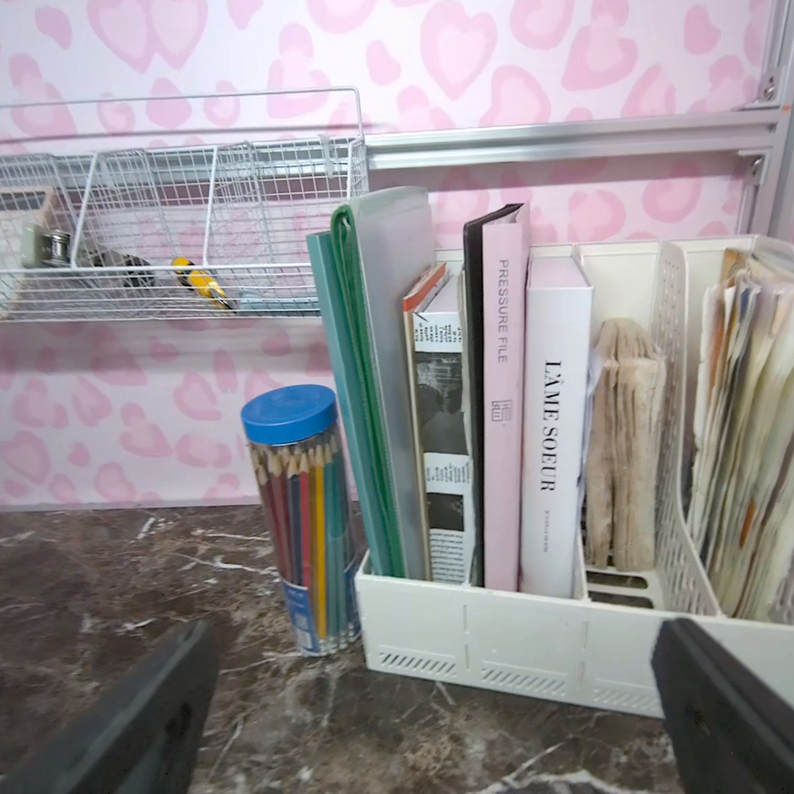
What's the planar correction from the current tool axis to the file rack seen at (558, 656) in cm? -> Move 8.9 centimetres to the right and 21.3 centimetres down to align with the file rack seen at (558, 656).
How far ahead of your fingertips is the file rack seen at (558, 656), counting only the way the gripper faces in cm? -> Estimated 14.7 centimetres.
